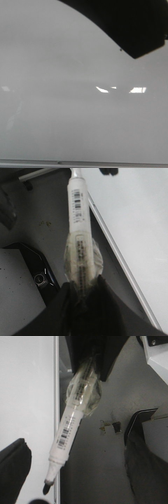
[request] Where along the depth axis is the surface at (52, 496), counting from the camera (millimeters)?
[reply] 399 millimeters
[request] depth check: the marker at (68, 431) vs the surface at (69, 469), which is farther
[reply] the surface at (69, 469)
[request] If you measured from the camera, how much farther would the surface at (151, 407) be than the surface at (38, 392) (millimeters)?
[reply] 645 millimeters
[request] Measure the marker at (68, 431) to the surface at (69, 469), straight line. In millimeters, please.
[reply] 950 millimeters
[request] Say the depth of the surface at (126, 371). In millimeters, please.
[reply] 1128 millimeters
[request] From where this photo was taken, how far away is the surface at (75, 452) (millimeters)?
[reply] 1059 millimeters
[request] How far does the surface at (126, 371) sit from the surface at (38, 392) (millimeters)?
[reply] 855 millimeters
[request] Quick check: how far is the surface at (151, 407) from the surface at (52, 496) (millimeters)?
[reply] 844 millimeters
